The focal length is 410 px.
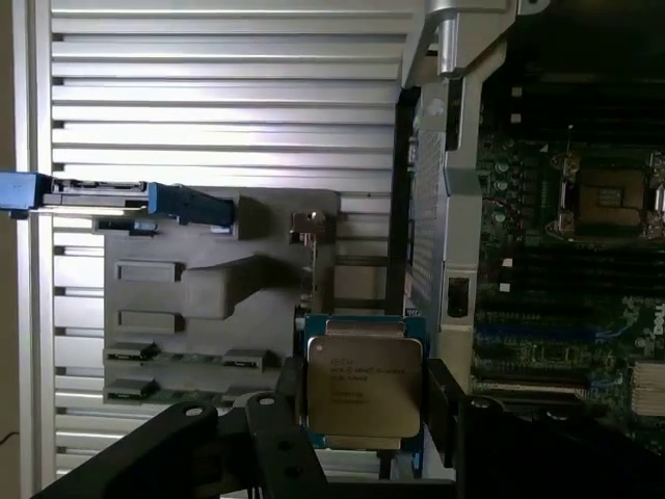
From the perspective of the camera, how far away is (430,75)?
0.274 m

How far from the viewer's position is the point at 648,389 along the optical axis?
1.125ft

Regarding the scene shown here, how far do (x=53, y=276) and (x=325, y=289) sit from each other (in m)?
0.260

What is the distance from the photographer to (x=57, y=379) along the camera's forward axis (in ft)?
1.274

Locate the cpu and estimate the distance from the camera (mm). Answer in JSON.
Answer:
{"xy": [365, 382], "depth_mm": 140}

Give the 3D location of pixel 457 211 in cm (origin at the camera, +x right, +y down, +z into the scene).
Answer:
(6.1, -2.1, 19.7)

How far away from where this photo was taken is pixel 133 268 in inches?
14.25

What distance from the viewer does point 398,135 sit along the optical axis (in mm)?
340

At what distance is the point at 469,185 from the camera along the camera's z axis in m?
0.202

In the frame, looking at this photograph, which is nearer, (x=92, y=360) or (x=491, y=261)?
(x=491, y=261)

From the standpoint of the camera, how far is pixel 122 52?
0.367 meters

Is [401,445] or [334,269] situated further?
[334,269]

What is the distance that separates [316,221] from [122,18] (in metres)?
0.289

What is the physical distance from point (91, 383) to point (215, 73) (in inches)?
12.29

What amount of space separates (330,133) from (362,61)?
67 mm

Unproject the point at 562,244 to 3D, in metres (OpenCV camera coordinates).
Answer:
(0.196, -0.008, 0.345)

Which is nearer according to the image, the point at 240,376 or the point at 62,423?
the point at 240,376

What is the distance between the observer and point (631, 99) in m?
0.334
